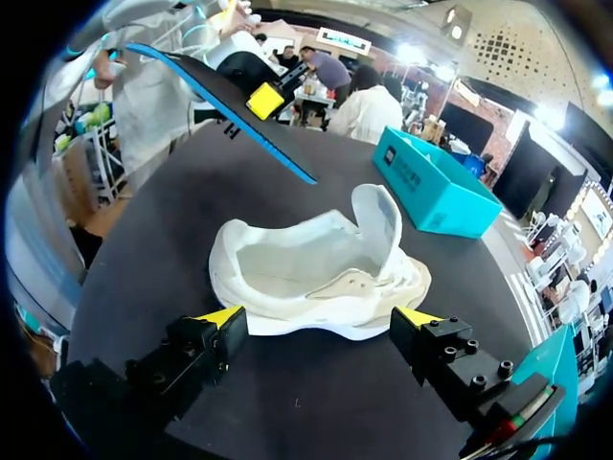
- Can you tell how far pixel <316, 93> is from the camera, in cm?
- About 201.7 cm
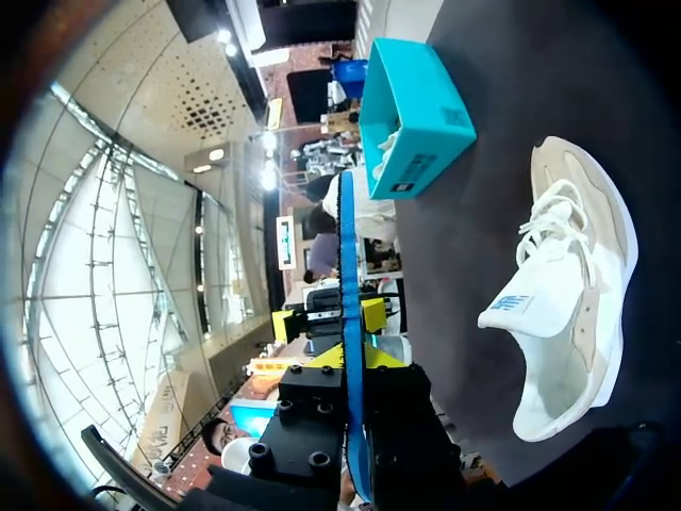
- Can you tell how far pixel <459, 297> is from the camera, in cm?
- About 45.4 cm
